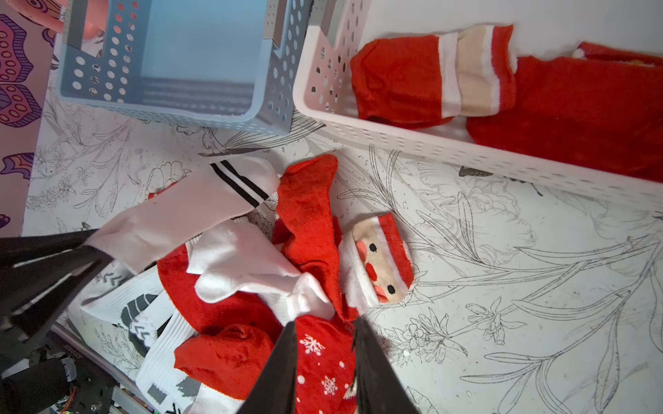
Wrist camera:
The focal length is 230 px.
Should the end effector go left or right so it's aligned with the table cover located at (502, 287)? right
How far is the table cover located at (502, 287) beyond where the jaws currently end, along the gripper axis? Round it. approximately 9 centimetres
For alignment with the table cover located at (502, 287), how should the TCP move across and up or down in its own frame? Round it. 16 centimetres right, 7 centimetres down
